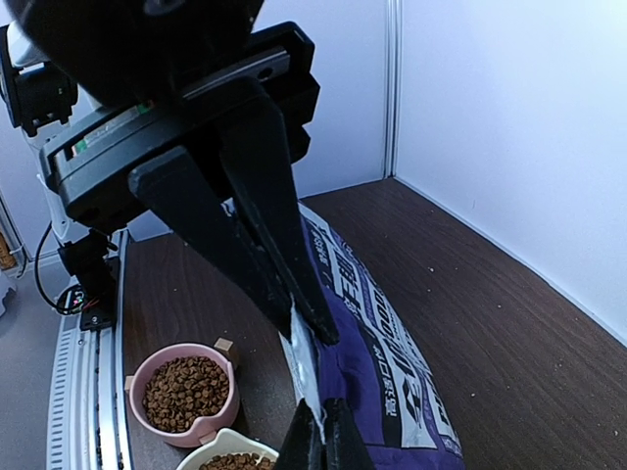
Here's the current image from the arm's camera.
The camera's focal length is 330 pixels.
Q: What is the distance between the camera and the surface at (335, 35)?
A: Measured from the camera, the surface at (335, 35) is 692 millimetres away.
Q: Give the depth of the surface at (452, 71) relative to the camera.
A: Looking through the camera, the surface at (452, 71) is about 627 millimetres away.
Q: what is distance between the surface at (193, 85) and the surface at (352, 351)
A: In the real scene, the surface at (193, 85) and the surface at (352, 351) are separated by 112 millimetres, point to point.
